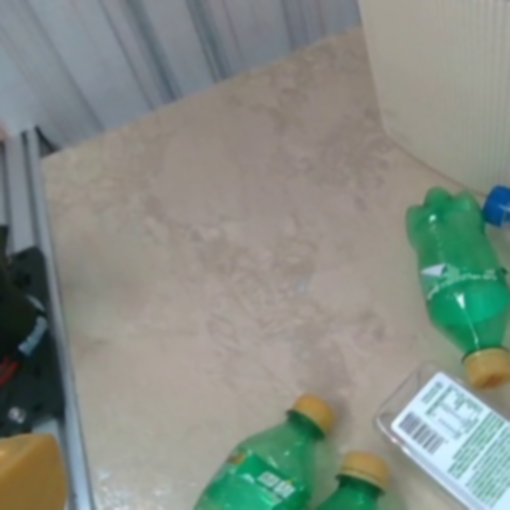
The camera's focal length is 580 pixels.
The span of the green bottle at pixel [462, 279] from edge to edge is 0.06m.
